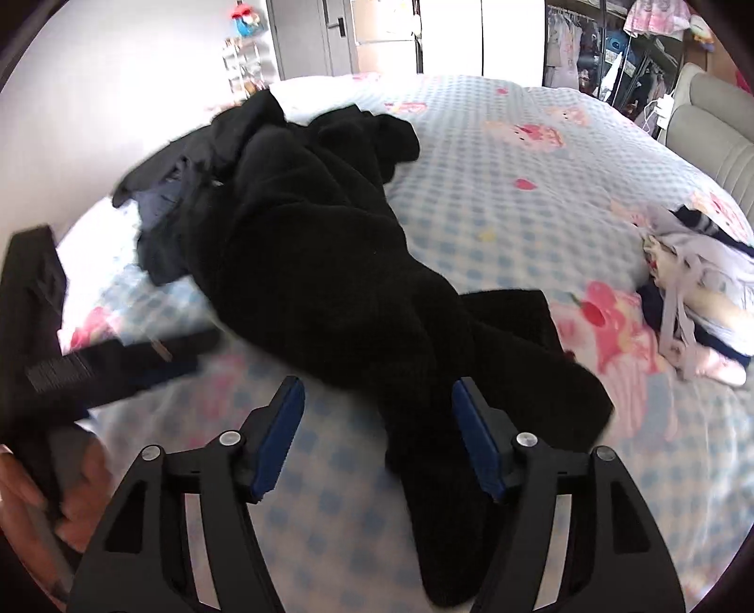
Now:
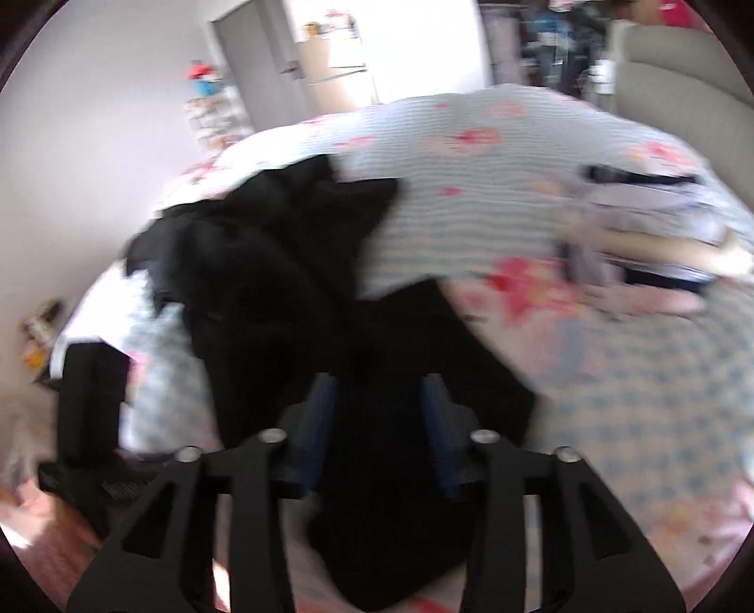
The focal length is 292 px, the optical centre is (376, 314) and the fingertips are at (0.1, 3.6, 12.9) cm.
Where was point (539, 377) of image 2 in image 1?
[632, 439]
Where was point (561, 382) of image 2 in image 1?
[647, 446]
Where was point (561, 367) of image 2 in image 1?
[646, 427]
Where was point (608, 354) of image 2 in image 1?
[682, 419]
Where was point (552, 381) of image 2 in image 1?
[640, 443]
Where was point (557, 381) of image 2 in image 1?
[643, 443]
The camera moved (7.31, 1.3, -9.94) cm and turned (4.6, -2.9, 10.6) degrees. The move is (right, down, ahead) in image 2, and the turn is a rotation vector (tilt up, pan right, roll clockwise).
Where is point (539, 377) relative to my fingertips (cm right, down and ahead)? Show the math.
In image 1: (632, 439)
Lens distortion: too large to triangulate
Estimated depth: about 22.9 cm
Right of the camera: about 14.8 cm
Down from the camera: about 5.8 cm
From the fingertips = (right, down, depth) - fingertips = (14.8, 5.8, 22.9) - (0.1, 3.6, 12.9) = (14.7, 2.2, 10.0) cm
If I closed now, would that point be between the fingertips? no
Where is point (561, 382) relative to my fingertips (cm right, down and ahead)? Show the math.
In image 1: (647, 446)
Lens distortion: too large to triangulate
Estimated depth: about 22.1 cm
Right of the camera: about 16.9 cm
Down from the camera: about 6.2 cm
From the fingertips = (right, down, depth) - fingertips = (16.9, 6.2, 22.1) - (0.1, 3.6, 12.9) = (16.8, 2.6, 9.2) cm
If I closed now, would that point be between the fingertips? no
